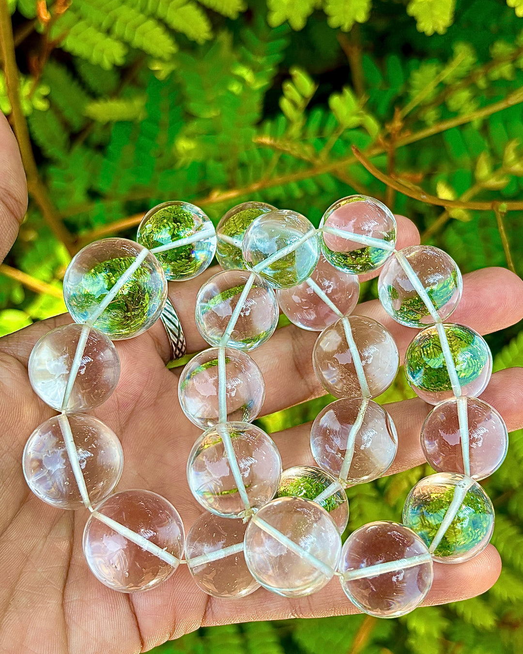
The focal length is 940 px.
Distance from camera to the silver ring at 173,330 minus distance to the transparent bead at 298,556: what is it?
The silver ring at 173,330 sits deeper in the scene than the transparent bead at 298,556, by 50 mm.
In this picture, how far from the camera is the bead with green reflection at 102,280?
The distance from the camera to the bead with green reflection at 102,280 is 213 mm.
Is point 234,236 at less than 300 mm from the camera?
Yes.
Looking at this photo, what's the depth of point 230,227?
The camera sees point 230,227 at a depth of 233 mm.
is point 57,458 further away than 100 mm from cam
Yes.
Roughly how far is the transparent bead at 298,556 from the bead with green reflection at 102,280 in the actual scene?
distance from the transparent bead at 298,556 to the bead with green reflection at 102,280 is roughly 75 mm
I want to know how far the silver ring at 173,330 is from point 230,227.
In the real scene, the silver ring at 173,330 and point 230,227 are separated by 33 mm, point to point.
